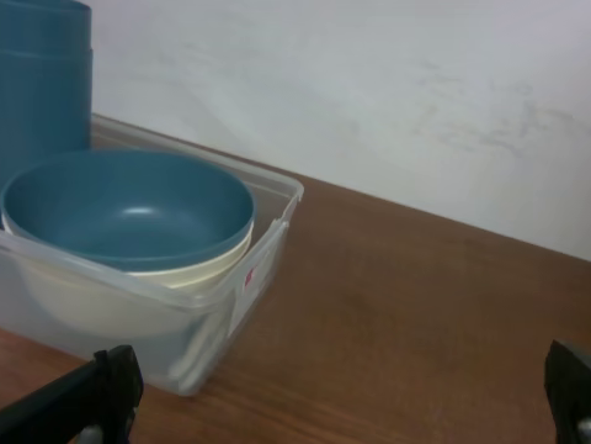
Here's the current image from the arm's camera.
the container located at (197,318) horizontal side vs hand: left
the container located at (197,318) approach depth from fingertips (inches): 4.4
